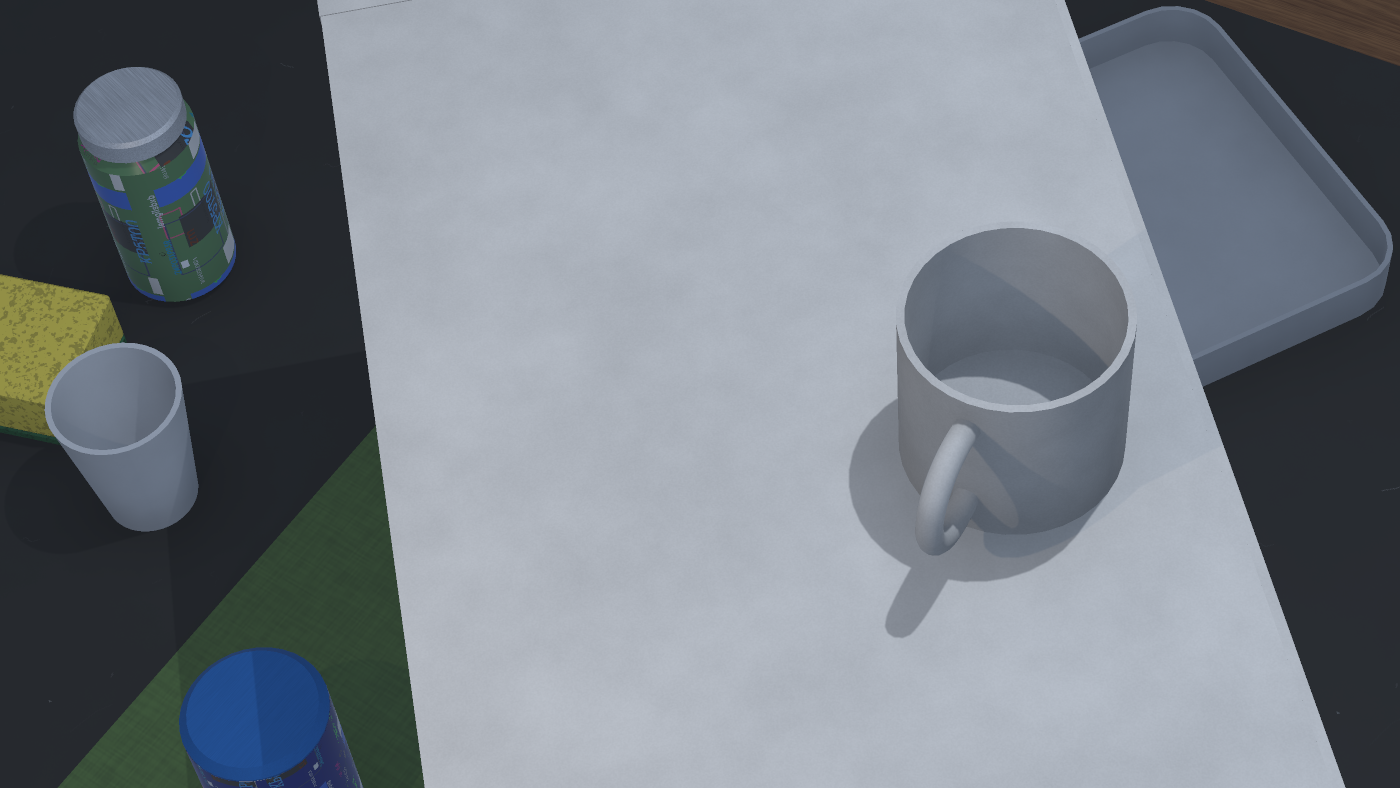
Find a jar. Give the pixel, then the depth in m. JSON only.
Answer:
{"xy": [154, 183], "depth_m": 1.414}

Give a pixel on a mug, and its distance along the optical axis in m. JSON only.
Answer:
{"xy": [1012, 349], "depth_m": 1.052}

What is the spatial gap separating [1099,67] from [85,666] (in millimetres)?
638

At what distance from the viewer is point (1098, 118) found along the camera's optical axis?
1122mm

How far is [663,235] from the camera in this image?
1.102 meters

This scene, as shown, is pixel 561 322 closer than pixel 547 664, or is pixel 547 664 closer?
pixel 547 664

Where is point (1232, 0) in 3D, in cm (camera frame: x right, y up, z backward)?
(51.3, 37.9, -267.8)

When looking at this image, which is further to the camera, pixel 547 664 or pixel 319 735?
pixel 319 735

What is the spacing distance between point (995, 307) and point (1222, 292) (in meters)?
0.449

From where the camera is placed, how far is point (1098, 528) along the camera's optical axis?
1008 mm

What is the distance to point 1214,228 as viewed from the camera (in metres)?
1.474

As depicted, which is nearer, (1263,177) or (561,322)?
(561,322)

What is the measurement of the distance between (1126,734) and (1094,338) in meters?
0.151

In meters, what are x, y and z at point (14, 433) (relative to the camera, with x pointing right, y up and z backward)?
(-0.358, -0.021, -1.451)

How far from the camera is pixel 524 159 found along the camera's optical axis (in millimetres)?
1131

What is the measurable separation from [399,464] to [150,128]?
41.8 centimetres

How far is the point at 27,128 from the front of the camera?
1580 millimetres

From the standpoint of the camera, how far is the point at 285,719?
3.935ft

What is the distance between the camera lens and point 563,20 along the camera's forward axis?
1174 mm
